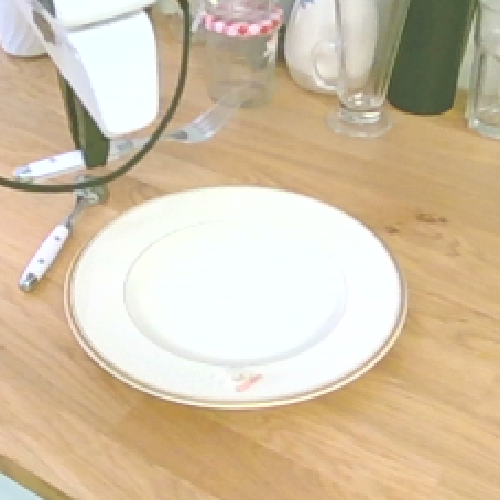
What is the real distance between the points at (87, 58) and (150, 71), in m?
0.042
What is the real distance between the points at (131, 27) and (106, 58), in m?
0.024
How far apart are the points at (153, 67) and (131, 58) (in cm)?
1.6
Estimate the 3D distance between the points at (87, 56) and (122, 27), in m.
0.027
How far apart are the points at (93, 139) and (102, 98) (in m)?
0.132
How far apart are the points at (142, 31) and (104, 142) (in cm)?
15.8
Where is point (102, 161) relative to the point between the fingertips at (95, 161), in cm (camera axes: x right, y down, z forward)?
0.6, 0.1, -0.8
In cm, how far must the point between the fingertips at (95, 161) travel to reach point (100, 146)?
2.6
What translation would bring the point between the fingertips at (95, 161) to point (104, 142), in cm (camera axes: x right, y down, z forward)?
1.0, -1.2, -2.5
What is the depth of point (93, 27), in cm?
51.1
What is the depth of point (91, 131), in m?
0.647
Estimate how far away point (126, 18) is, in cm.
51.7
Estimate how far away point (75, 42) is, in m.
0.512
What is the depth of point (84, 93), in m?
0.564
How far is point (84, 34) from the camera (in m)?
0.509
